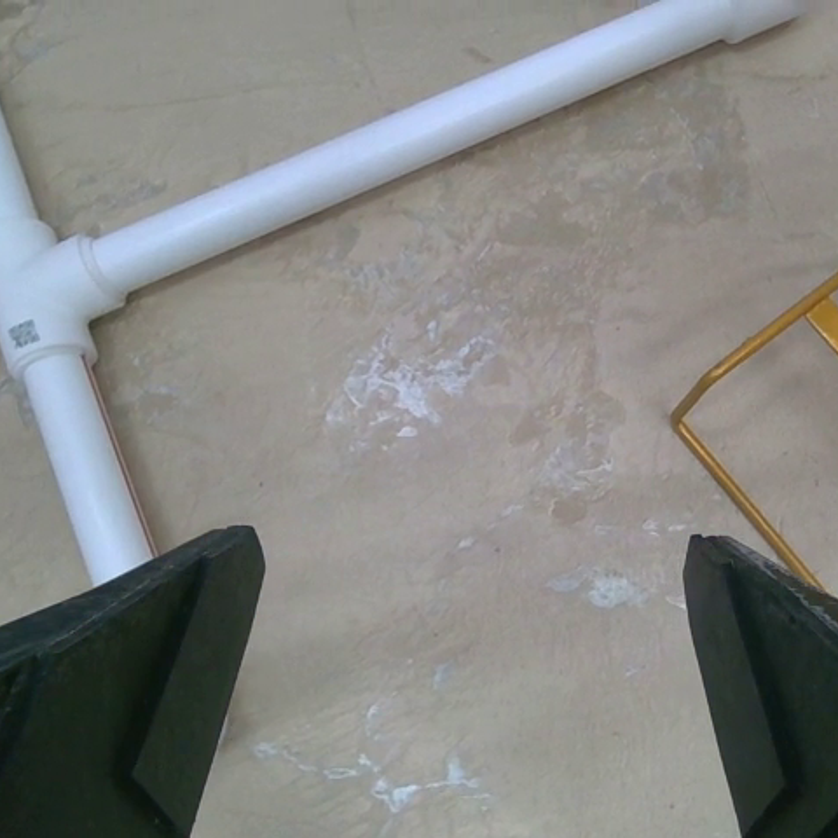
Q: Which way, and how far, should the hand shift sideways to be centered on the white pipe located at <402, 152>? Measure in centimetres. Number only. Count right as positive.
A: -3.8
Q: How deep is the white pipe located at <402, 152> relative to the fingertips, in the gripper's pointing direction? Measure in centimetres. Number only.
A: 22.4
